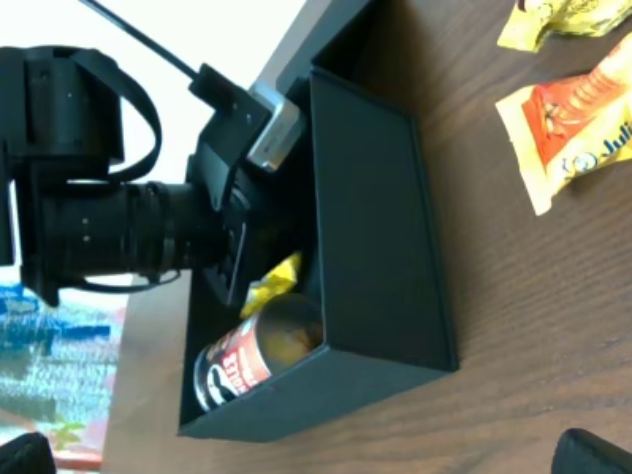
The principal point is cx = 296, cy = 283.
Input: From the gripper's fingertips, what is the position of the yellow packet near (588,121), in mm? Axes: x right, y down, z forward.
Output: (116, -99, 107)
